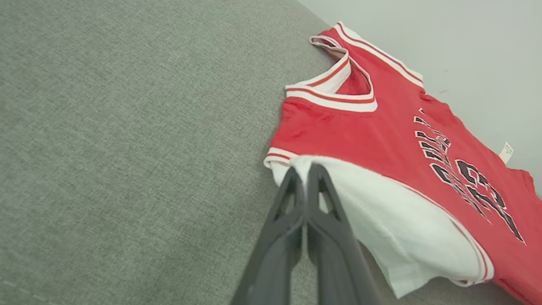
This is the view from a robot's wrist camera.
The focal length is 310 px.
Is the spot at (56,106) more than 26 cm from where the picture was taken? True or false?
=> false
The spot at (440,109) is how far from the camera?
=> It's about 39.4 cm away.
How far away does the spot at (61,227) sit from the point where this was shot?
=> About 13.3 cm.
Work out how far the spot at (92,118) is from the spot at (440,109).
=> Close to 39.4 cm.
